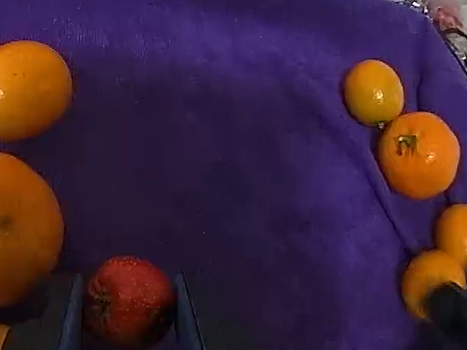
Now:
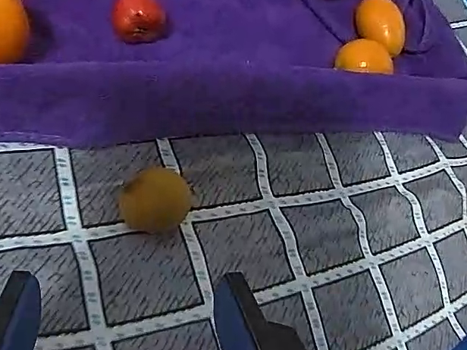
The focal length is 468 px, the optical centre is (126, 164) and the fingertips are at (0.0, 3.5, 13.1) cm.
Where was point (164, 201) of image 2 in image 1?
out of view
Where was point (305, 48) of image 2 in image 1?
[383, 293]
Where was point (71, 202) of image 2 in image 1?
out of view
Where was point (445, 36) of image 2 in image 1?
out of view
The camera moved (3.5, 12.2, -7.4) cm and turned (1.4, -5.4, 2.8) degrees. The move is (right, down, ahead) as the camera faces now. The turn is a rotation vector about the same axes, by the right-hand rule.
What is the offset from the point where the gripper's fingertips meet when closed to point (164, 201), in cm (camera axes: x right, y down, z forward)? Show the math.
Match in image 1: out of view, so can't triangulate
Depth ≈ 16.2 cm
Right of the camera = (x − centre x) × depth / focal length = (164 − 126) × 16.2 / 468 = 1.3 cm
Down from the camera = (y − centre y) × depth / focal length = (201 − 164) × 16.2 / 468 = 1.3 cm
Offset = (right, down, depth) − fingertips = (1.3, 1.3, 16.2) − (0.0, 3.5, 13.1) = (1.3, -2.2, 3.1) cm
Would the fingertips close on that exact spot? no
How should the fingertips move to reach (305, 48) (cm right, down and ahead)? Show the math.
Match in image 1: (383, 293)
Lens distortion: too large to triangulate
Depth ≈ 24.0 cm
Right of the camera ≈ 9.9 cm
Down from the camera ≈ -6.5 cm
Offset = (right, down, depth) − fingertips = (9.9, -6.5, 24.0) − (0.0, 3.5, 13.1) = (9.9, -10.0, 10.9) cm
Would the fingertips close on that exact spot? no
